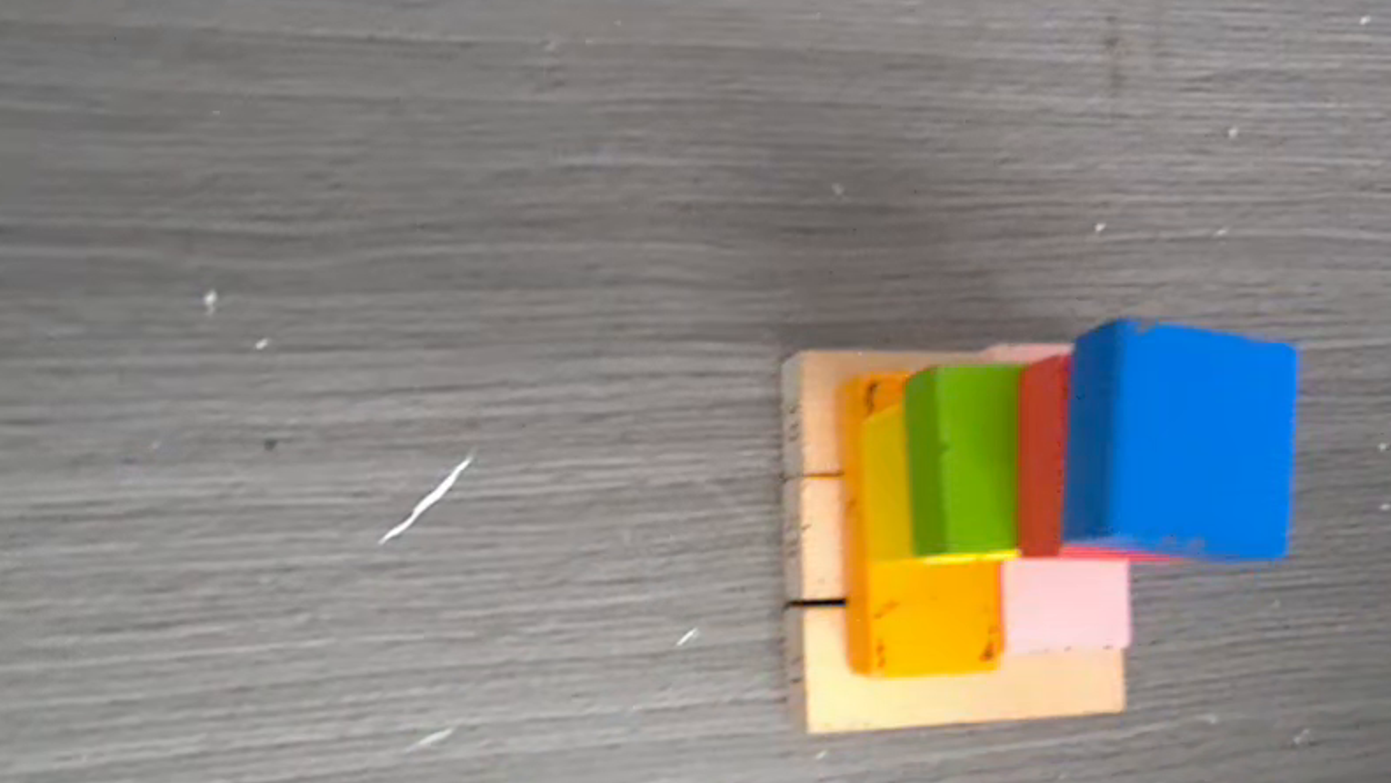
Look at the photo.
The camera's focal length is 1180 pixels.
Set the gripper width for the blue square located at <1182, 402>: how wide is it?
0.033 metres

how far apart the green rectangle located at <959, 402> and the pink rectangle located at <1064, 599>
0.069 metres

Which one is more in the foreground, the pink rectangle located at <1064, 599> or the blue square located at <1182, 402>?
the blue square

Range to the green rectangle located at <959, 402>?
0.195 metres

